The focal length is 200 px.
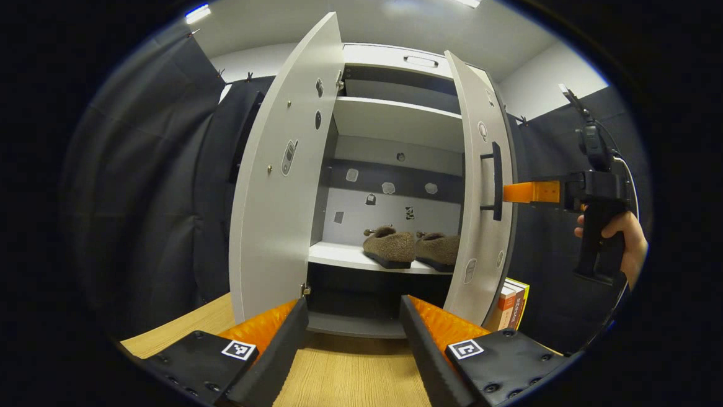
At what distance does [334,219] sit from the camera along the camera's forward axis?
0.71m

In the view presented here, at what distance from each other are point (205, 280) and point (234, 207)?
1.08m

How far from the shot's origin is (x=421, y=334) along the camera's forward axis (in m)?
0.09

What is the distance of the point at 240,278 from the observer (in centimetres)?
14.4

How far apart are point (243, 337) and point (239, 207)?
0.395 feet

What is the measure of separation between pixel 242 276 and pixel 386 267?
30.4 cm

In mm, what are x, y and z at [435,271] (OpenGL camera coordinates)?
(178, -181, -423)

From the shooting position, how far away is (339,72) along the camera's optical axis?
1.439 ft

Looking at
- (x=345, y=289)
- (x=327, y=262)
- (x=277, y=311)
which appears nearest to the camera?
(x=277, y=311)

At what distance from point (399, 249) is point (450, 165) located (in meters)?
0.51

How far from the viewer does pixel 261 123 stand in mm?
160

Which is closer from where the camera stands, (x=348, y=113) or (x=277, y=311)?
(x=277, y=311)

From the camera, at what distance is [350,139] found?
2.321 ft

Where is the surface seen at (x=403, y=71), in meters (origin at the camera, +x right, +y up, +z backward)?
(0.137, 0.475, -0.484)

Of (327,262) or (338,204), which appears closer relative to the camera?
(327,262)

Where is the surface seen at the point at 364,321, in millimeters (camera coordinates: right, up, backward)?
(12, -387, -484)

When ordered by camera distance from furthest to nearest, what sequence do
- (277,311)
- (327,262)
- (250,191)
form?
(327,262) > (250,191) > (277,311)

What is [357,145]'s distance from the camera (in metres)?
0.71

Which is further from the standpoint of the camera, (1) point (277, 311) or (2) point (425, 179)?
(2) point (425, 179)

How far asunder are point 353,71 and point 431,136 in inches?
14.56

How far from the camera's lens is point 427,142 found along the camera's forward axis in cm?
68.4

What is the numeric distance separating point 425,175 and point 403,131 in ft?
0.67

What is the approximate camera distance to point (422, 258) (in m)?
0.48
